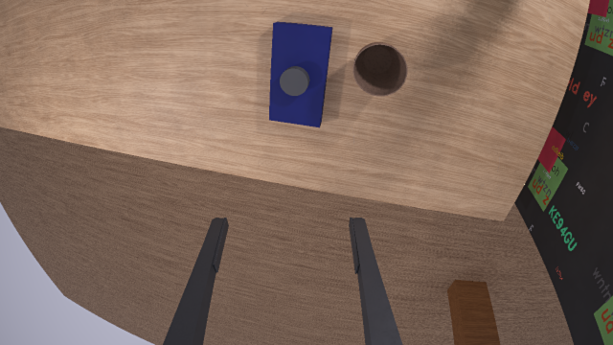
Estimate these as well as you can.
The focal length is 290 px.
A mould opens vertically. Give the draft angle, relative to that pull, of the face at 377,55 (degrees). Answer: About 90 degrees.
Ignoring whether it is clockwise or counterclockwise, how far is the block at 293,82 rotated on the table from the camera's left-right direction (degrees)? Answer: About 85 degrees.
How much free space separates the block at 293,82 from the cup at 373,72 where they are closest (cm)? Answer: About 4.0 cm.
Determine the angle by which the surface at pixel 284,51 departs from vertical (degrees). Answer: About 90 degrees.
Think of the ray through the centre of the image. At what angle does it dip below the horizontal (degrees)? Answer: About 55 degrees.
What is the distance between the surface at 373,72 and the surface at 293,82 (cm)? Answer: About 11.3 cm.
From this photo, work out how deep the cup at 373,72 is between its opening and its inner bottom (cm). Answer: About 6.5 cm.
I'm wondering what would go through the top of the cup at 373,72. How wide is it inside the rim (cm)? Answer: About 6.3 cm.
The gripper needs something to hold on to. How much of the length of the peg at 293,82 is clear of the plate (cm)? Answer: About 1.5 cm.
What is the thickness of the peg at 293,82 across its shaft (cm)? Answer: About 4.0 cm.
